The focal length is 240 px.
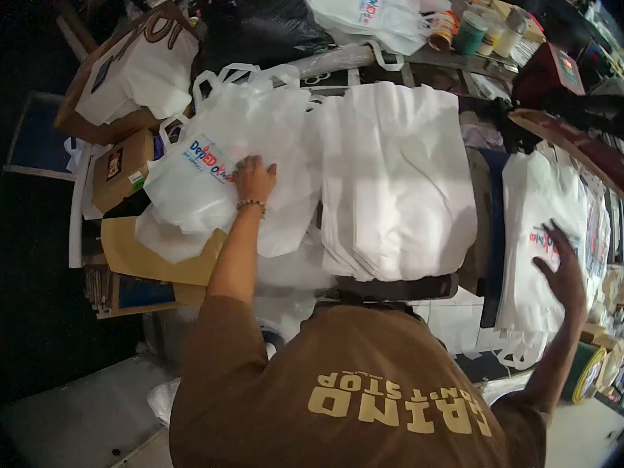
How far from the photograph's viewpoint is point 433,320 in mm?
1225

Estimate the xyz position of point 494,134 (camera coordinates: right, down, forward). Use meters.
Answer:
(0.499, -0.275, 0.474)

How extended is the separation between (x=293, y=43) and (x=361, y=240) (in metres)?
0.59

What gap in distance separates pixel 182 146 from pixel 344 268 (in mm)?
619

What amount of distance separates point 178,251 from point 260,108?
0.44 m

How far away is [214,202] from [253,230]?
0.14 meters

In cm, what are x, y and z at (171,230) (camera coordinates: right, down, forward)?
(-34.4, -1.0, 51.3)

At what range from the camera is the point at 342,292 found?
0.61 meters

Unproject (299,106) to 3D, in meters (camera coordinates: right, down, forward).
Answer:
(-0.034, -0.344, 0.581)

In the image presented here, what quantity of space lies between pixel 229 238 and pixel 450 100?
598 millimetres

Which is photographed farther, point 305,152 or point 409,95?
point 305,152

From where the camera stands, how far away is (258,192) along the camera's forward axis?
1.813ft

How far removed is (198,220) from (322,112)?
39.8 cm

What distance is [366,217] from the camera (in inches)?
18.51

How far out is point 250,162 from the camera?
1.844 feet

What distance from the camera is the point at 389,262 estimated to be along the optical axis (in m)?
0.48

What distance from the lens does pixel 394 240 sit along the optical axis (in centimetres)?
46.7

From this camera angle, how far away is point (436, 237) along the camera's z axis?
459 millimetres

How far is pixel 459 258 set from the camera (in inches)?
18.09
